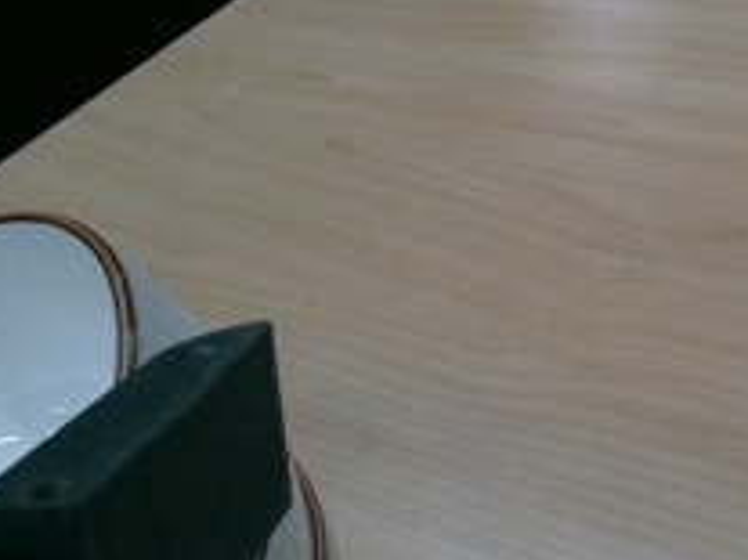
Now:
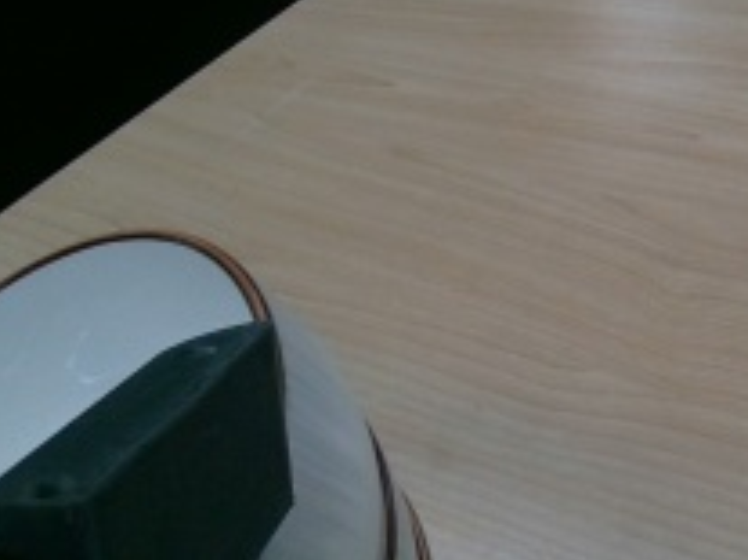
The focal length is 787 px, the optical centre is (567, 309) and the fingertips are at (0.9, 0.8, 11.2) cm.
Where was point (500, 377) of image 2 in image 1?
[425, 362]
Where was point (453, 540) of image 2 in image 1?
[373, 521]
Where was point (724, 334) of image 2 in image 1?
[646, 315]
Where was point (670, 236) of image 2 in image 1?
[598, 221]
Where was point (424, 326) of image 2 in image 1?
[353, 315]
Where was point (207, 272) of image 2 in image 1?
[78, 253]
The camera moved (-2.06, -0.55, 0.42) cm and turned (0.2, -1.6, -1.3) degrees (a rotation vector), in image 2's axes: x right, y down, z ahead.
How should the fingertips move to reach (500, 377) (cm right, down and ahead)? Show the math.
Match in image 1: (425, 362)
Lens distortion: small
Without the rotation = (425, 362) rotated by (-0.2, 1.6, 1.3) degrees = (446, 362)
Disparity in x = 446 − 500 = -54 px
Pixels from centre = 446 − 567 = -121 px
Depth = (focal length × move right − pixels from centre × move ahead) / disparity = (787 × (-2.06) − (-121) × 0.42) / (-54) = (-1621.22 − (-50.82)) / (-54) = -1570.4 / (-54) = 29.1 cm
Right of the camera = (x − centre x) × depth / focal length = (500 − 567) × 29.1 / 787 = -2.5 cm
Down from the camera = (y − centre y) × depth / focal length = (377 − 309) × 29.1 / 787 = 2.5 cm
Offset = (right, down, depth) − fingertips = (-2.5, 2.5, 29.1) − (0.9, 0.8, 11.2) = (-3.4, 1.7, 17.9) cm
Would the fingertips close on that exact spot? no
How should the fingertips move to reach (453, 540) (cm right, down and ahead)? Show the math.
Match in image 1: (373, 521)
Lens distortion: small
Without the rotation = (373, 521) rotated by (-0.2, 1.6, 1.3) degrees = (391, 518)
Disparity in x = 391 − 453 = -62 px
Pixels from centre = 391 − 567 = -176 px
Depth = (focal length × move right − pixels from centre × move ahead) / disparity = (787 × (-2.06) − (-176) × 0.42) / (-62) = (-1621.22 − (-73.92)) / (-62) = -1547.3 / (-62) = 25.0 cm
Right of the camera = (x − centre x) × depth / focal length = (453 − 567) × 25.0 / 787 = -3.6 cm
Down from the camera = (y − centre y) × depth / focal length = (540 − 309) × 25.0 / 787 = 7.3 cm
Offset = (right, down, depth) − fingertips = (-3.6, 7.3, 25.0) − (0.9, 0.8, 11.2) = (-4.5, 6.5, 13.8) cm
Would the fingertips close on that exact spot? no
